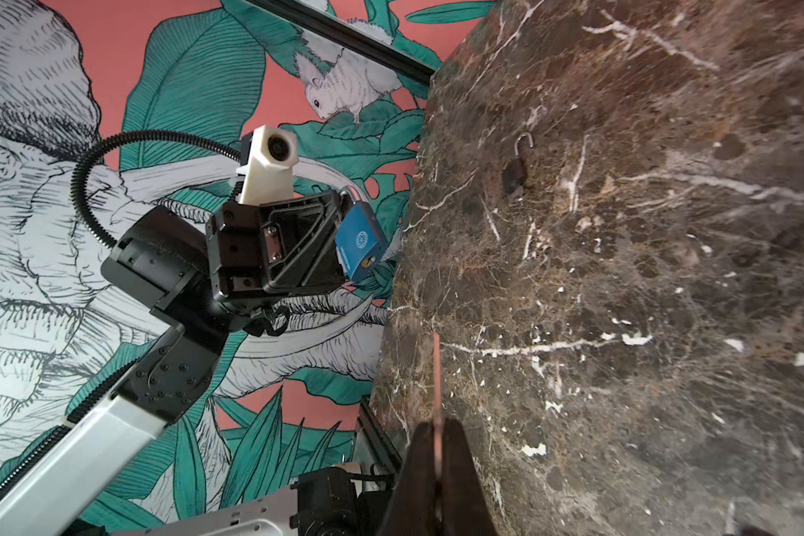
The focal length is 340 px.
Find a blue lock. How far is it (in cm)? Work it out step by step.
Position in the image: (359, 239)
Endpoints: (345, 215), (372, 268)
Size in pixels = sqrt((372 - 345)^2 + (268 - 215)^2) = 59 px
True size: about 3.9 cm
Depth = focal length * true size / size in pixels = 340 * 3.9 / 59 = 22.5 cm
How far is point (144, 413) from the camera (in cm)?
29.3
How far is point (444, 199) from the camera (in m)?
0.585
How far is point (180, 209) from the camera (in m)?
0.620
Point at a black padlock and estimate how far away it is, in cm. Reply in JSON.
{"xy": [514, 174], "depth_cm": 39.5}
